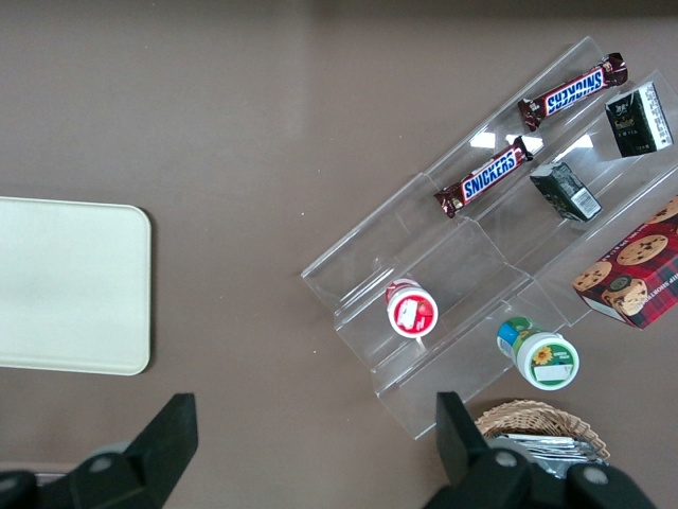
The depth at the surface at (405, 450) is 24.9 in.
The surface at (318, 420) appears at a camera distance of 24.8 in.
Looking through the camera, the surface at (427, 194) is about 23.1 in away.
